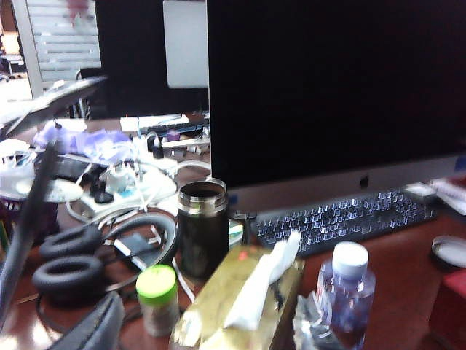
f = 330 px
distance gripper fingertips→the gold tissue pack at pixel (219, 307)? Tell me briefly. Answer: It measures 29.8 centimetres.
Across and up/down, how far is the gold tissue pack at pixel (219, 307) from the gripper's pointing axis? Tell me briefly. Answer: Go 1.5 centimetres to the left and 24.0 centimetres down.
